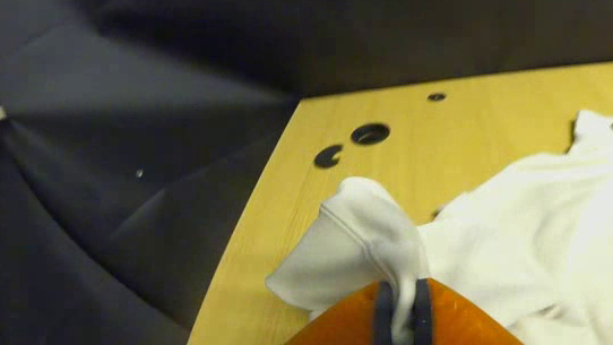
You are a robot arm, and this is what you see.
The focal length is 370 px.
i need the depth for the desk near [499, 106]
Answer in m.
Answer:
0.442 m.
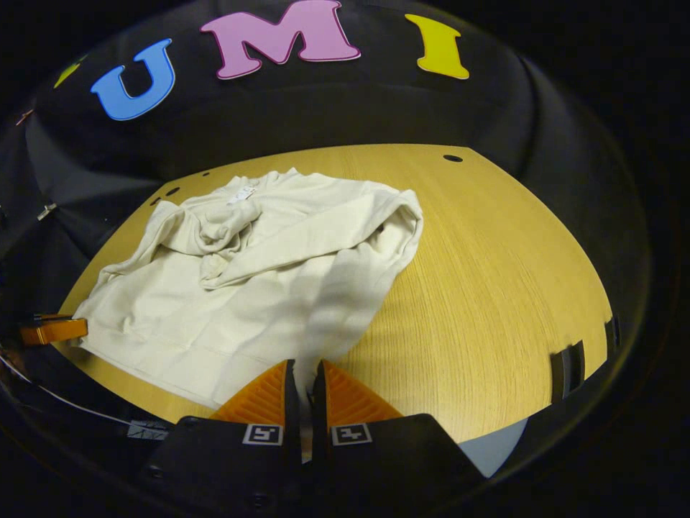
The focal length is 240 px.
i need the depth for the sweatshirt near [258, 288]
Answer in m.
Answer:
0.243 m.
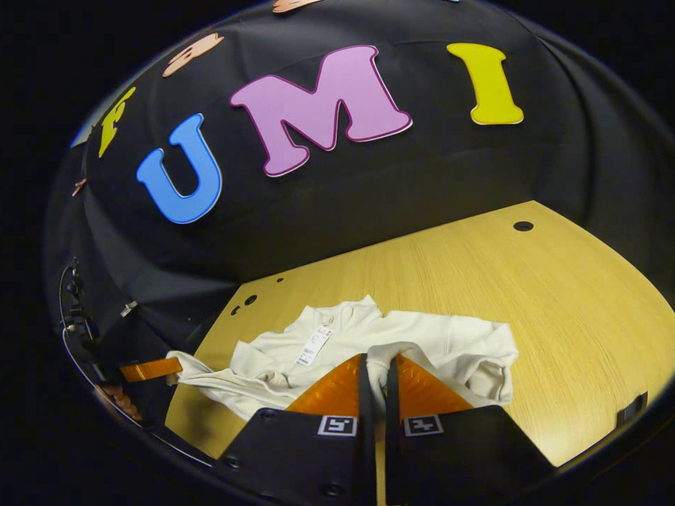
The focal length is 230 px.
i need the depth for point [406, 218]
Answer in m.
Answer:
0.571 m.
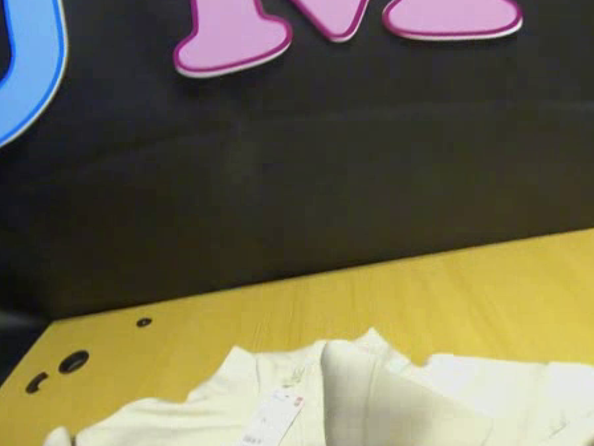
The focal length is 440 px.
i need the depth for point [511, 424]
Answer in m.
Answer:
0.260 m.
